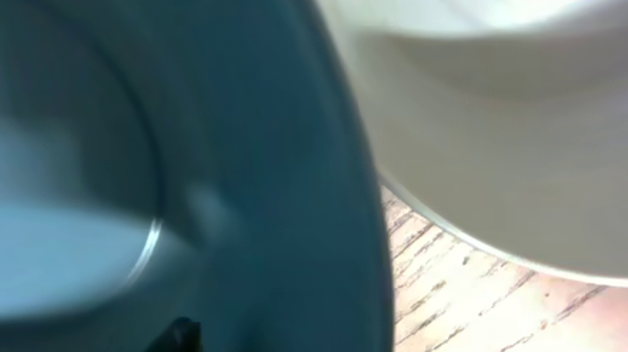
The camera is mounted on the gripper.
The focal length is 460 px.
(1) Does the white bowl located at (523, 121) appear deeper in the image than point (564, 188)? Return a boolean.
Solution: true
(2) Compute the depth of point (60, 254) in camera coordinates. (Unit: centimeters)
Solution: Depth: 11.8 centimeters.
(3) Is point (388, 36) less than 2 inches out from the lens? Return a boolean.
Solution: false
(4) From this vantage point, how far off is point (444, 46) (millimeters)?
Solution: Somewhere near 104 millimeters.
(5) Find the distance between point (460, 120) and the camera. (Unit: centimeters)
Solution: Close to 11.1 centimeters.
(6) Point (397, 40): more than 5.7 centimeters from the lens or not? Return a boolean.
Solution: true
